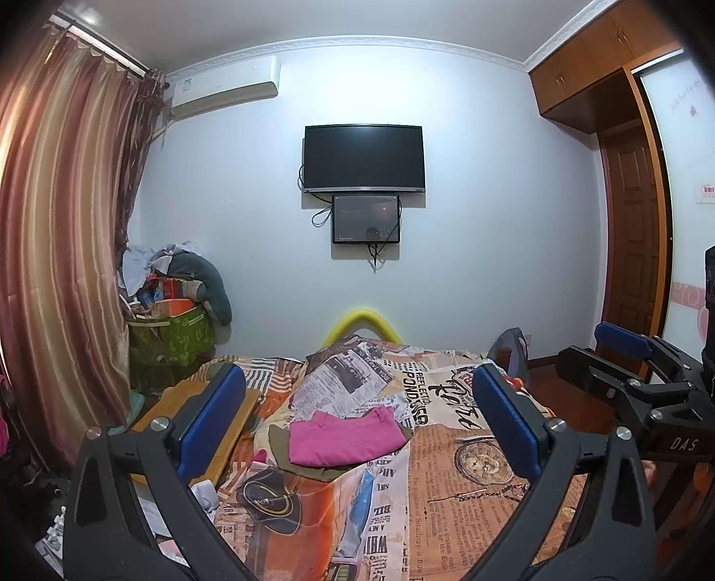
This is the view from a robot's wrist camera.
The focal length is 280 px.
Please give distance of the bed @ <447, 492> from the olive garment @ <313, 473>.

I'd say 0.27 m.

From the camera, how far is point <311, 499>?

0.38 m from the camera.

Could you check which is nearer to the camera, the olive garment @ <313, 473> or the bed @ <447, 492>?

That would be the bed.

